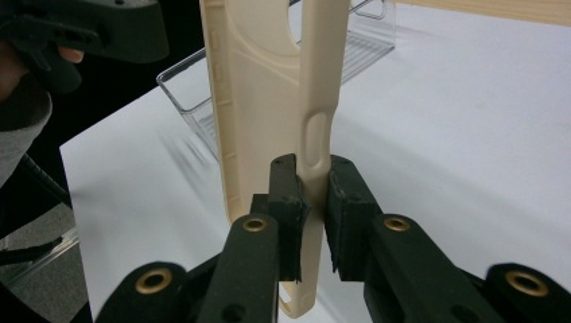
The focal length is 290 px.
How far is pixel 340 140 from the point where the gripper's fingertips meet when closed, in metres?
0.169

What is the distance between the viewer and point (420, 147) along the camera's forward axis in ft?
0.796

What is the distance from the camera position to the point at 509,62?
0.277m

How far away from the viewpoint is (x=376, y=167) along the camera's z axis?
0.794 ft

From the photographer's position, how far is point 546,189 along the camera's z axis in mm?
192

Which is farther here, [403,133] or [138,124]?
[138,124]

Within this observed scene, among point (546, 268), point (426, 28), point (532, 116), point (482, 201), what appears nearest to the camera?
point (546, 268)

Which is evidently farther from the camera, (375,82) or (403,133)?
(375,82)

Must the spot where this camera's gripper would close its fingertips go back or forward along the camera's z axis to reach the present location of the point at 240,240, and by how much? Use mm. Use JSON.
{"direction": "back", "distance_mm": 51}

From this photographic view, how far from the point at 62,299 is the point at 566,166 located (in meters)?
1.285

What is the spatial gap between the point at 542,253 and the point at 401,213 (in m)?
0.079

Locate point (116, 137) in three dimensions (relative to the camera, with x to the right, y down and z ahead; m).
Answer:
(-0.225, -0.031, 0.390)

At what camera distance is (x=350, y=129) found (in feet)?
0.915

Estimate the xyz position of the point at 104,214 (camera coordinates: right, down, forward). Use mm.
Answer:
(-185, 55, 298)

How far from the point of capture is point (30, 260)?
107.2 cm

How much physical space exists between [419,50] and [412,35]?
0.118 ft

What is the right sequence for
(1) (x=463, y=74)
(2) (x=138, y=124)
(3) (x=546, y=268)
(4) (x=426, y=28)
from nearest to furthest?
(3) (x=546, y=268)
(1) (x=463, y=74)
(4) (x=426, y=28)
(2) (x=138, y=124)

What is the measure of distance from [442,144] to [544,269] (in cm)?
10.7

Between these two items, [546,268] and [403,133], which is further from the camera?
[403,133]

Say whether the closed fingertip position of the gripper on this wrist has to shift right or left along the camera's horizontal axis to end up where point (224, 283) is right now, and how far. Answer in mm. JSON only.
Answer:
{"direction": "left", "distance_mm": 19}

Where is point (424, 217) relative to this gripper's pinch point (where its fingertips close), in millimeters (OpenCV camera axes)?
(88, 33, 90)

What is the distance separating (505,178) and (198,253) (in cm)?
23.6

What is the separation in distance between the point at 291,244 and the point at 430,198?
0.172 m

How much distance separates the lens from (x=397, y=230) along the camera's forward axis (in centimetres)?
6.7

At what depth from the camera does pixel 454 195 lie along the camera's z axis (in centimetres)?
20.7

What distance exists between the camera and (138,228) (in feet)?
0.896

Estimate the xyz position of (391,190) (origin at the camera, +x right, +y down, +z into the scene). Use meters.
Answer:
(0.082, 0.023, 0.225)
